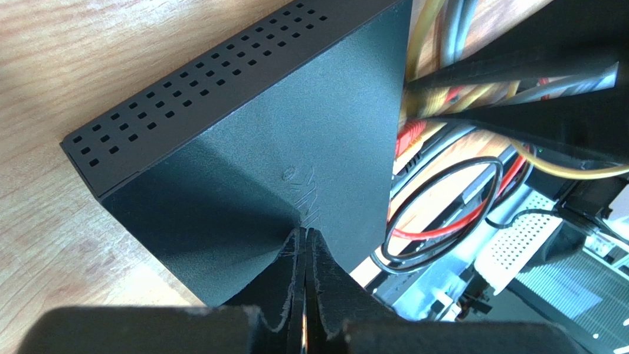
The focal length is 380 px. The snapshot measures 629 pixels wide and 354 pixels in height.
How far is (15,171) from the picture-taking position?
88 mm

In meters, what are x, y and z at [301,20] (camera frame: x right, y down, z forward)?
(-0.004, -0.044, 0.110)

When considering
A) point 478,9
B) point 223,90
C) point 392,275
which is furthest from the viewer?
point 392,275

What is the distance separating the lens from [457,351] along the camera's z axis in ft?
0.101

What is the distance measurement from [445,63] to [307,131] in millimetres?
114

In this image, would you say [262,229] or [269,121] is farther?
[262,229]

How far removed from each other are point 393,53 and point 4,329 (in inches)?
5.74

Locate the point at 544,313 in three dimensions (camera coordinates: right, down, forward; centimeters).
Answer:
(237.1, 141.1, 392.3)

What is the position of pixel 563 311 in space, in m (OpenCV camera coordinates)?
(2.543, 1.376, 3.880)

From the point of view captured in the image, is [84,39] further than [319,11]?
No

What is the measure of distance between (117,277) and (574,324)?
4.799m

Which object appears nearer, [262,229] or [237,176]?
[237,176]

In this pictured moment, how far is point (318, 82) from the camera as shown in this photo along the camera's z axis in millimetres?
109

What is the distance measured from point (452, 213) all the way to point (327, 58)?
407mm

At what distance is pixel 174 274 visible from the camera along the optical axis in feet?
0.374

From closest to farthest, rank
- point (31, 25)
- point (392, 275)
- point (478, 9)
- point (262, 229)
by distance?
point (31, 25), point (262, 229), point (478, 9), point (392, 275)

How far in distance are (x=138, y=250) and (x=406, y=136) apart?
0.421ft

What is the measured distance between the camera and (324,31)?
4.20 inches

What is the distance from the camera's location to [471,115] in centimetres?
14.8

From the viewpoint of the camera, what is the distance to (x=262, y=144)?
0.107 metres

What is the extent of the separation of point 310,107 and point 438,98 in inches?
3.01

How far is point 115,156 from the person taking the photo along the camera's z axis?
87 mm

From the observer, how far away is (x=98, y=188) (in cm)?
8.3
